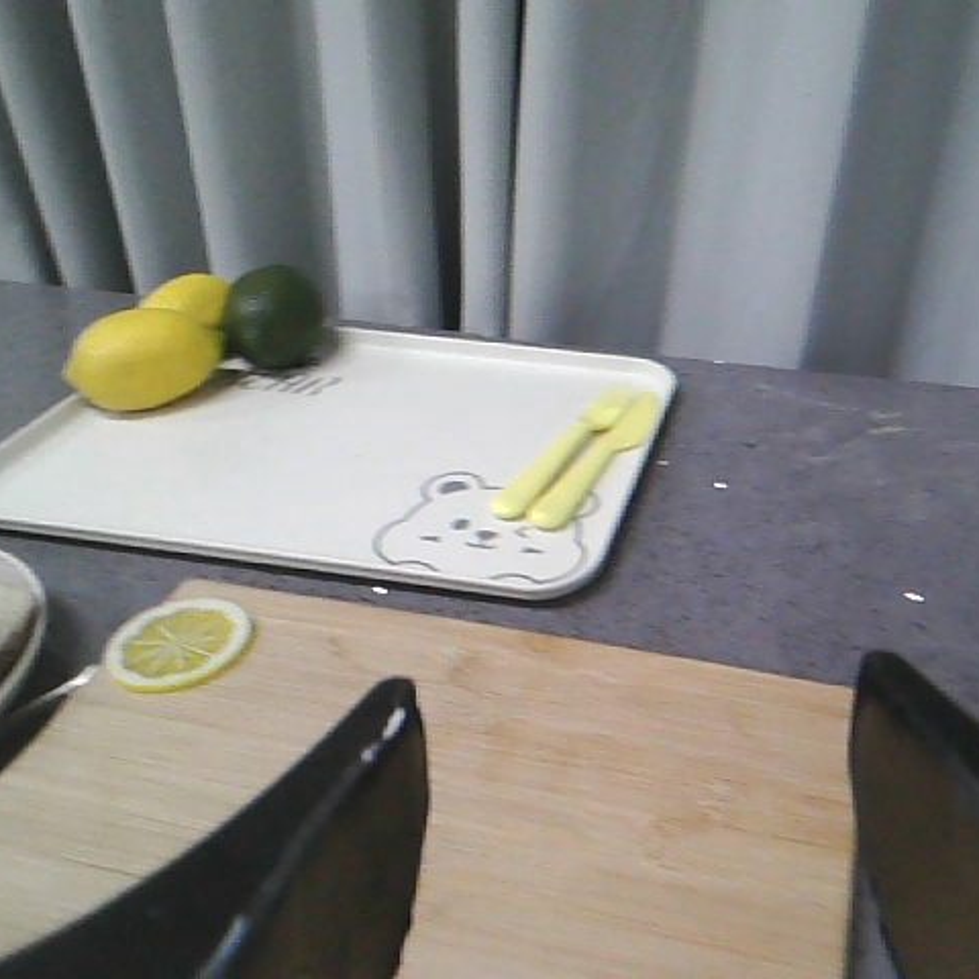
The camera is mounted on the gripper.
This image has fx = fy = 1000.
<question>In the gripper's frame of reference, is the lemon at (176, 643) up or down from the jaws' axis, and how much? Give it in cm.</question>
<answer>down: 15.6 centimeters</answer>
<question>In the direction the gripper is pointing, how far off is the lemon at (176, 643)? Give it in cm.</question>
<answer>28.7 centimeters</answer>
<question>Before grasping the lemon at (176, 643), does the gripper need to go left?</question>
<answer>yes</answer>
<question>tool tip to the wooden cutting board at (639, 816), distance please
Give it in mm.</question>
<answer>275 millimeters</answer>
